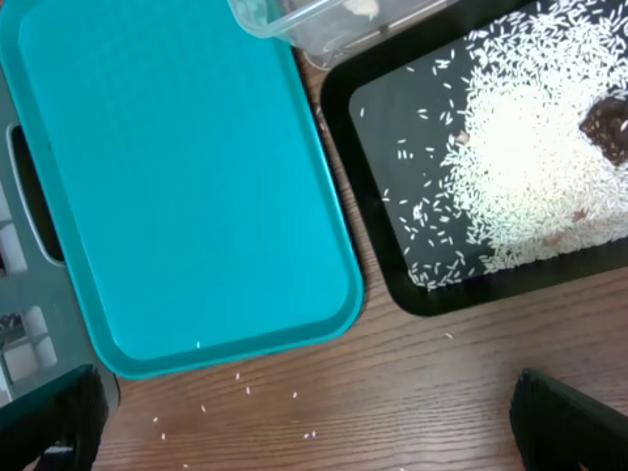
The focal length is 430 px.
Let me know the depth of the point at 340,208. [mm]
Roughly 331 millimetres.

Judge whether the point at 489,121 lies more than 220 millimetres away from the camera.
Yes

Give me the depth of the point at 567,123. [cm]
Somewhere near 28.1 centimetres.

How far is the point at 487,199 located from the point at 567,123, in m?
Looks like 0.069 metres.

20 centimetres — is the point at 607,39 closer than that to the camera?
No

